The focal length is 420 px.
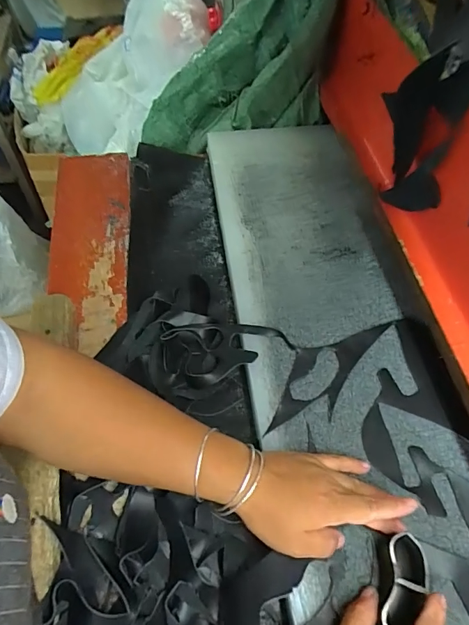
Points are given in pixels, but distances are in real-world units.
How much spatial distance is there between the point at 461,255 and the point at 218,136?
0.430 metres

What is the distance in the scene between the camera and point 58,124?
1238 mm

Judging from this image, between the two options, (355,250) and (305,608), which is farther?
(355,250)

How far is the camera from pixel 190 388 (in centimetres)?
49.2

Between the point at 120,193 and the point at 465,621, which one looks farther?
the point at 120,193

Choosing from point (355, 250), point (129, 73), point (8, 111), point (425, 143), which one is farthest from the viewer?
point (8, 111)

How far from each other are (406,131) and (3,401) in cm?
43.7

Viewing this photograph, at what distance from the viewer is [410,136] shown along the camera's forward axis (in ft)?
1.425

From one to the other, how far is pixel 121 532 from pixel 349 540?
21.1 cm

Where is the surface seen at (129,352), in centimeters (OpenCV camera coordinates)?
(-12.3, 4.7, 50.3)

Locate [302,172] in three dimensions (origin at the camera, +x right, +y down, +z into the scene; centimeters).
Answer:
(10.4, -21.2, 64.0)

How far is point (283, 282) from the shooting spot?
1.792ft

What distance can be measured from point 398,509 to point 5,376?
1.084 feet

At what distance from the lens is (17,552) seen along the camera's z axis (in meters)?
0.249

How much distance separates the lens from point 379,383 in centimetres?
47.6

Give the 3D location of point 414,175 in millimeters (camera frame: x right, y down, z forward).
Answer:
(200, -152, 465)

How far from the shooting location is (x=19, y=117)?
130.3cm

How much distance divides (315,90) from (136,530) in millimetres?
632

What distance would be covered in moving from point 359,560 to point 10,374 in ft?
1.108

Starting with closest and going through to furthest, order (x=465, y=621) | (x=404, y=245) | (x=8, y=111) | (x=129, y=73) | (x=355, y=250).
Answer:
(x=465, y=621) → (x=404, y=245) → (x=355, y=250) → (x=129, y=73) → (x=8, y=111)

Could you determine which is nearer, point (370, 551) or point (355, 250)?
point (370, 551)

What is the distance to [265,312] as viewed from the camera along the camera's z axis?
519mm

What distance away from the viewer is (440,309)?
1.501 ft
